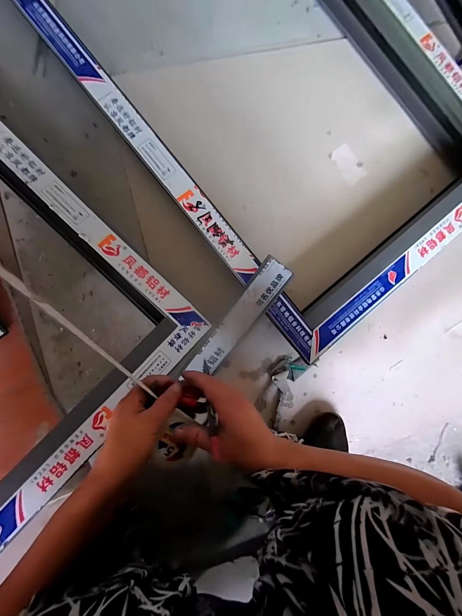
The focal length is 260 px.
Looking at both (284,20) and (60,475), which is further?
(284,20)

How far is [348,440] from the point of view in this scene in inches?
20.29

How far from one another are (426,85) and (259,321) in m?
0.57

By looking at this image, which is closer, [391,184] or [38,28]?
[38,28]

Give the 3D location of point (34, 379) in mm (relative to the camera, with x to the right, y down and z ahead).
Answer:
(-349, 127, 466)

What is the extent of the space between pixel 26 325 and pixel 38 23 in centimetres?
48.5

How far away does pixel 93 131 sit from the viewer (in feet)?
1.61

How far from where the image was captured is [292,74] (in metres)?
0.54

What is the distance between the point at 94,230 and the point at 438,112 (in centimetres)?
70.1

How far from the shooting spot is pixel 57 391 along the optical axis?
465mm

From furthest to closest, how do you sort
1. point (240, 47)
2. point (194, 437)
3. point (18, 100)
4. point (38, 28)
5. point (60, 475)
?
point (240, 47) > point (18, 100) > point (38, 28) > point (60, 475) > point (194, 437)

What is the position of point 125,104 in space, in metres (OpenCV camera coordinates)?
(-0.170, -0.327, 0.423)

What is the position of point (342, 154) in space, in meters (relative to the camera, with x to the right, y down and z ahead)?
(0.229, -0.314, 0.538)

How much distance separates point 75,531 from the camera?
0.24 meters

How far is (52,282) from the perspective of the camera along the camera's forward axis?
47.3 cm

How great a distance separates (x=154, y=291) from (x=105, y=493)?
0.850 feet

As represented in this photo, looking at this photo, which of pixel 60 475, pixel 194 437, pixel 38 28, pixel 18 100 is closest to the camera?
pixel 194 437

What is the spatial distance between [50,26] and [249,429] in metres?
0.67

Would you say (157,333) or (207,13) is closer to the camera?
(157,333)

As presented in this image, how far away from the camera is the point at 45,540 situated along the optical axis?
237 millimetres

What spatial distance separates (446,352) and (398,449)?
22.5 centimetres

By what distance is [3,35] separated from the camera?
486mm

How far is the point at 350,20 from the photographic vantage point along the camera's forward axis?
1.789 feet
